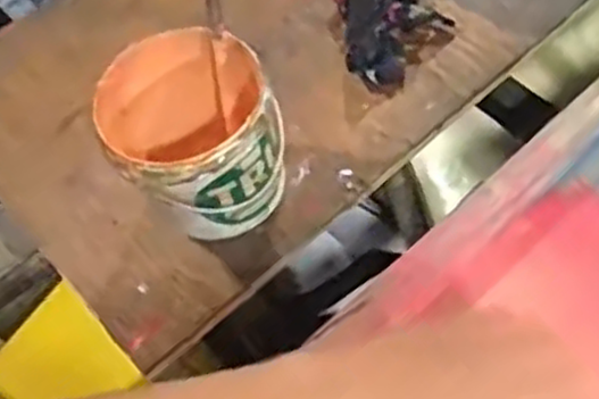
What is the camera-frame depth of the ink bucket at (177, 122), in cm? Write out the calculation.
Opposite edges: (194, 27), (194, 239)
Actual size parallel to the image plane ~ 16.3 cm
Apparent size = 239 - 27 = 212 px
Focal length ~ 830 px
Distance = focal length * actual size / apparent size = 830 * 16.3 / 212 = 63.8 cm
